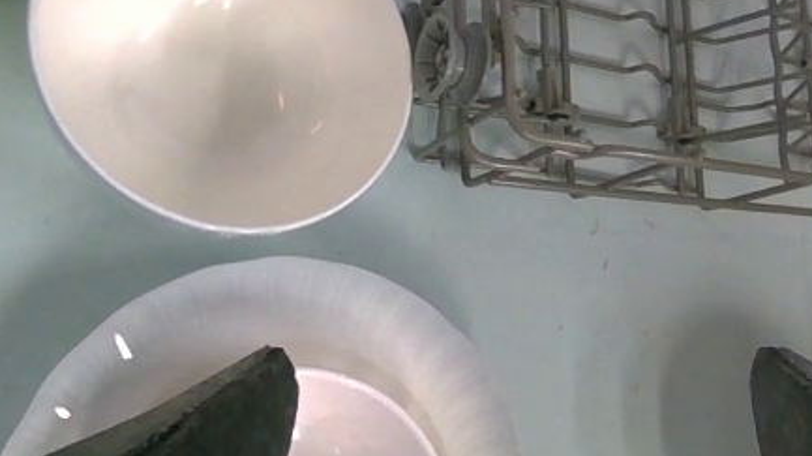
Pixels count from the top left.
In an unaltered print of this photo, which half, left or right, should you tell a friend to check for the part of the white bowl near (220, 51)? left
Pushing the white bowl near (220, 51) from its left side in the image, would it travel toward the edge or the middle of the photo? the middle
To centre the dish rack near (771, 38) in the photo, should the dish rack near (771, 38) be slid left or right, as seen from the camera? left
